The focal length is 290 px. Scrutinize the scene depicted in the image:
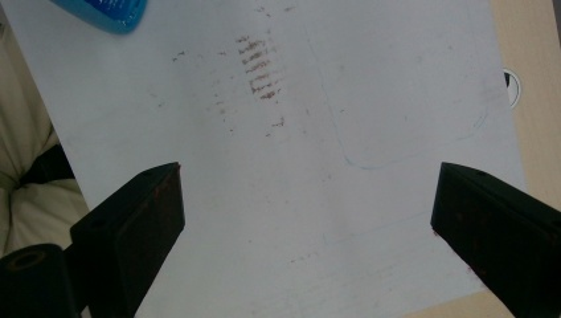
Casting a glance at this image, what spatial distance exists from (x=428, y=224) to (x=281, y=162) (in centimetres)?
19.3

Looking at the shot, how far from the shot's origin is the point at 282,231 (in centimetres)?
34.4

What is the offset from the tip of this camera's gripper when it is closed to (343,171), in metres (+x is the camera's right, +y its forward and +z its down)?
(0.065, 0.224, 0.008)

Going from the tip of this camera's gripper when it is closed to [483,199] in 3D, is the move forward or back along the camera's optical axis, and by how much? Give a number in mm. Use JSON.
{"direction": "back", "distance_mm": 39}

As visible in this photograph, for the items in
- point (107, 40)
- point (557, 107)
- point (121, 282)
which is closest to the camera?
point (121, 282)

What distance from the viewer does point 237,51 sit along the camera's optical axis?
1.043 ft

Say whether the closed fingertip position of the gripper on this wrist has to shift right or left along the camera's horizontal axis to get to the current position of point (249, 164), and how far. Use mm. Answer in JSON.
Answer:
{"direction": "left", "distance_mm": 44}

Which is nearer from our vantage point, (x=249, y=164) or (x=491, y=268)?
(x=491, y=268)

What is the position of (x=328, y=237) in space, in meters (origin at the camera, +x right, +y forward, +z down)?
(0.059, 0.346, 0.095)

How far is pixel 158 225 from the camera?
79 mm

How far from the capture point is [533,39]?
1.146ft

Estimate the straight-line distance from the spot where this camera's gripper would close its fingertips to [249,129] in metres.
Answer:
0.224

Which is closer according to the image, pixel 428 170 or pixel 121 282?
pixel 121 282

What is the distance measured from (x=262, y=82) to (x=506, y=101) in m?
0.284

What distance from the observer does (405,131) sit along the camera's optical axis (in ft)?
1.091

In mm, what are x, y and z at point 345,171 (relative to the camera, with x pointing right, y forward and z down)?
(77, 336, 15)

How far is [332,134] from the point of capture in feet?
1.085

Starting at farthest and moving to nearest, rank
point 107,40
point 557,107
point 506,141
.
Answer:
point 557,107 → point 506,141 → point 107,40

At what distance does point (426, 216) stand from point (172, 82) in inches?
13.20

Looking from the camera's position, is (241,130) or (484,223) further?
(241,130)

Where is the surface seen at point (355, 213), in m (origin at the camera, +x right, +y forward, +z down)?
(0.090, 0.343, 0.066)

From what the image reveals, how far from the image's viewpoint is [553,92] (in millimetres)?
358

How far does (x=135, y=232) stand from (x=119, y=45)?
0.321m

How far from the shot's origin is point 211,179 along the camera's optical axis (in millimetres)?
336

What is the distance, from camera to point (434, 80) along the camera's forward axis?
327 millimetres

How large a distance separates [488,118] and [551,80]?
0.108 metres

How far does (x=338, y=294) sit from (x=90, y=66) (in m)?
0.394
